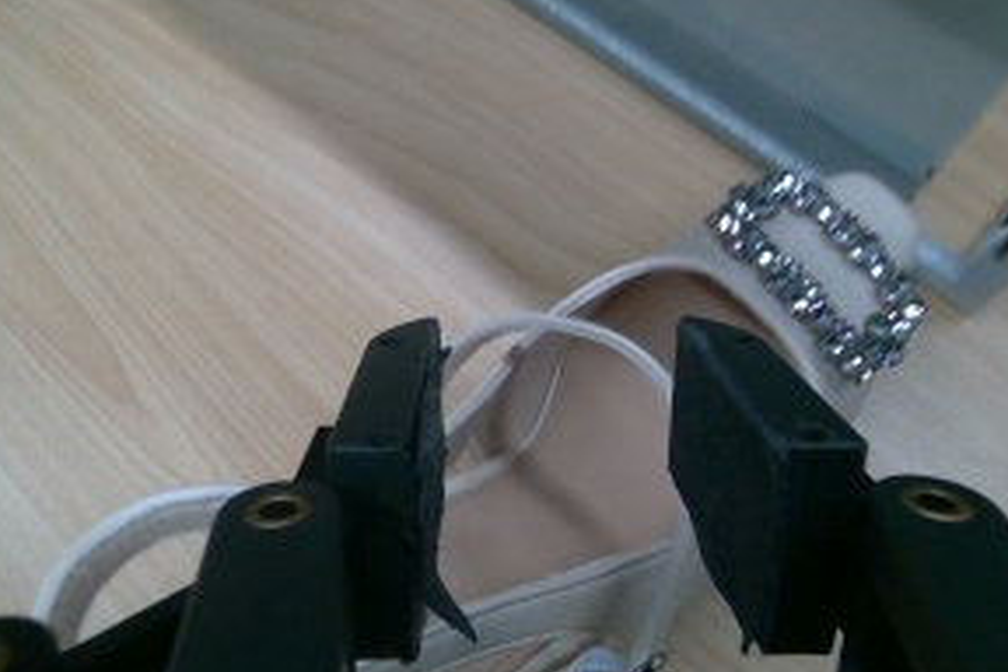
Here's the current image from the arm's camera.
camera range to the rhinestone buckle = 184 millimeters
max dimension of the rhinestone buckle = 57 millimeters
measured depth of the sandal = 191 millimeters
